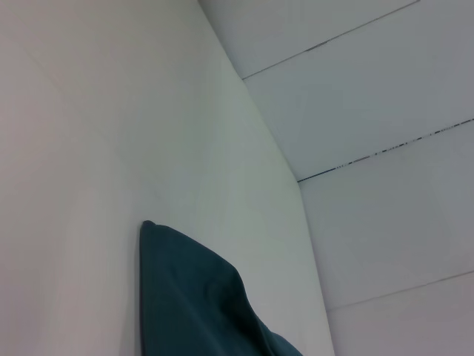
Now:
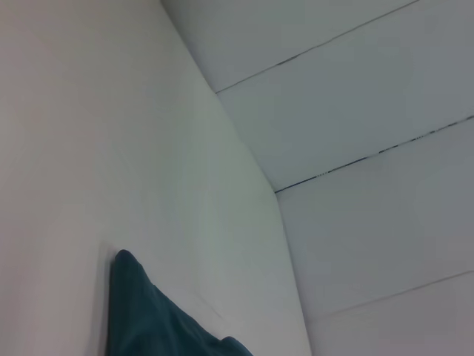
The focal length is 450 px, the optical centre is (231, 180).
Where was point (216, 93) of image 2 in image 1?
[243, 79]
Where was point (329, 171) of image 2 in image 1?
[353, 161]
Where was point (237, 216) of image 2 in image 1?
[262, 201]
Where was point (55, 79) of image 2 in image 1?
[97, 56]
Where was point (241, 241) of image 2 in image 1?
[265, 226]
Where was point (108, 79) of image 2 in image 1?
[144, 59]
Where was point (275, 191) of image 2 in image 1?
[297, 180]
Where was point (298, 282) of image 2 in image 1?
[320, 271]
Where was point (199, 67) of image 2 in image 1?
[227, 53]
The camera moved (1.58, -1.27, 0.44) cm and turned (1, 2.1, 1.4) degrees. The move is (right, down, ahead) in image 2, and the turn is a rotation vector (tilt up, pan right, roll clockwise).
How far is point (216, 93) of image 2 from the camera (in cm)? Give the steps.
Same point in image 1: (243, 79)
Lens distortion: small
Without the rotation = (243, 79) rotated by (-1, -2.1, -1.4) degrees = (224, 87)
Parallax in x = 224 - 216 = 8 px, too small to triangulate
Depth by eye ~ 98.7 cm
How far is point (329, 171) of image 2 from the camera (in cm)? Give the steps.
Same point in image 1: (353, 161)
Lens distortion: small
Without the rotation = (353, 161) rotated by (-1, -2.1, -1.4) degrees = (335, 166)
Parallax in x = 335 - 329 = 6 px, too small to triangulate
Depth by eye ~ 117.1 cm
